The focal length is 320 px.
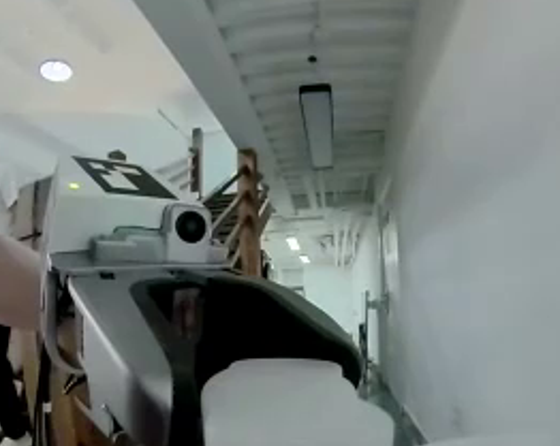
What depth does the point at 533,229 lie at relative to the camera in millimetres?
797

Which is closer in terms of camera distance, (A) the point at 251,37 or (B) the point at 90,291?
(B) the point at 90,291

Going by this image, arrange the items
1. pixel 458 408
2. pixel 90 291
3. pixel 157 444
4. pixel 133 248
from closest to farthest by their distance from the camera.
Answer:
pixel 157 444
pixel 90 291
pixel 133 248
pixel 458 408

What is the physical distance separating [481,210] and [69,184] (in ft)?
4.357

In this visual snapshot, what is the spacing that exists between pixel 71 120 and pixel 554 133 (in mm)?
3585

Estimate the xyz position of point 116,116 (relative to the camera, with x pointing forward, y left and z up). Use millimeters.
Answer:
(3518, 1767, 1254)

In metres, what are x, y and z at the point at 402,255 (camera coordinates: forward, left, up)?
(2.564, -1.000, -0.227)

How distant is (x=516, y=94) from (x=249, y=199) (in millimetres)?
2292

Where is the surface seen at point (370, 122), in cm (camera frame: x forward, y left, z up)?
(307.3, -82.5, 95.8)

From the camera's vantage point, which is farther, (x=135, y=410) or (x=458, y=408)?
(x=458, y=408)

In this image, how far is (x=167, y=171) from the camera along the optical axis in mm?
4496

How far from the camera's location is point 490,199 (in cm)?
108.3

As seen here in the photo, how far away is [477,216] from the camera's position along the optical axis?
1.195m

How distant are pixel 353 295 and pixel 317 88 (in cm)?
246.0

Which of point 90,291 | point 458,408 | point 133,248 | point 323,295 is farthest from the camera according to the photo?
point 323,295

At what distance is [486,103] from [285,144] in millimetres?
2500

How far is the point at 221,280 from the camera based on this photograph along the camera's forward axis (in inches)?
6.48

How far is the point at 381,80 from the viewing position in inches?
99.47

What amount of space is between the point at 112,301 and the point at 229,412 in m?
0.069

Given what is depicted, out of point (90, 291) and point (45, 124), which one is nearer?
point (90, 291)

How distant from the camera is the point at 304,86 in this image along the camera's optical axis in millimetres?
2195

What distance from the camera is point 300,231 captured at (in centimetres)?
419.3

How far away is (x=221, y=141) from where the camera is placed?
498.1 centimetres
